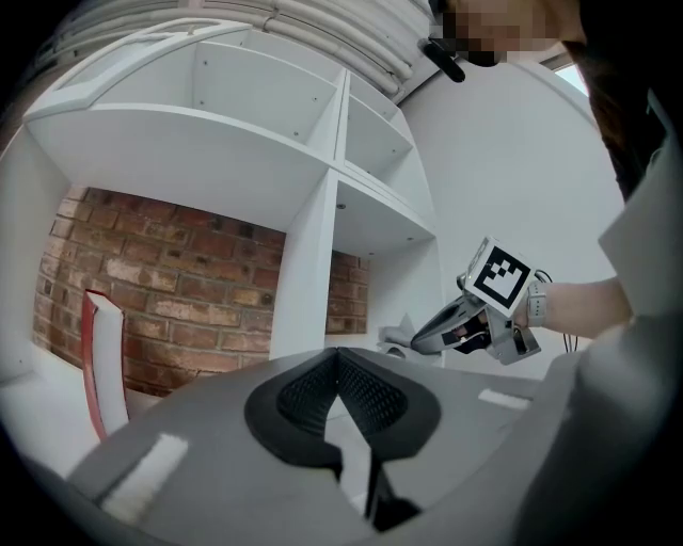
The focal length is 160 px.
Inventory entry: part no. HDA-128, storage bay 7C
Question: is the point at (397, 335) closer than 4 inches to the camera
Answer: No

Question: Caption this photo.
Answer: A gripper faces white shelving holding a red-covered book, with a person's arm at the right.

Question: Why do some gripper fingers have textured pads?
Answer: The texture helps them grip objects without slipping.

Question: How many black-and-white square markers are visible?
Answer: One

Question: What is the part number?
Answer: HDA-128

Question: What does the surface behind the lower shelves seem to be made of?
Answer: Brick

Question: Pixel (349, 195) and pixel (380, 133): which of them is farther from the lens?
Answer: Pixel (380, 133)

